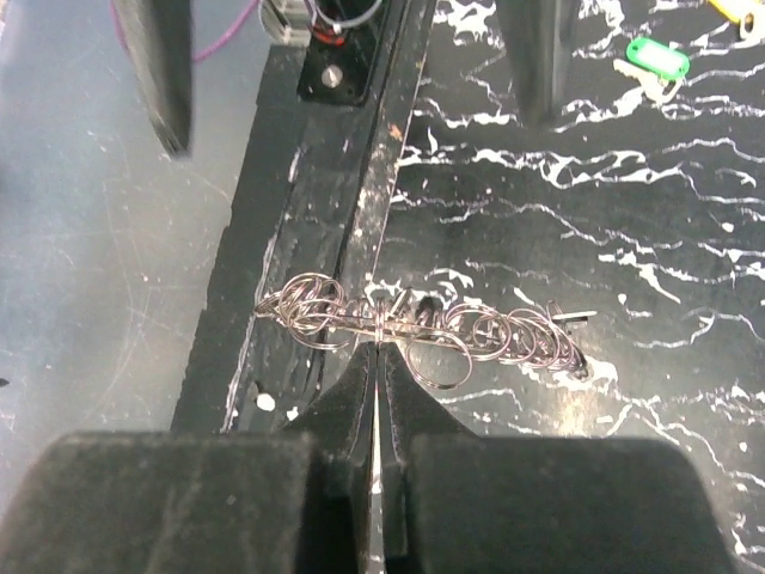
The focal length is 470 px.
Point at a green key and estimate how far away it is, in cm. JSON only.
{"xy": [671, 65], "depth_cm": 36.3}
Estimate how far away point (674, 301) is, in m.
0.343
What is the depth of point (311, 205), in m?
0.430
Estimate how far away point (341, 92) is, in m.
0.431
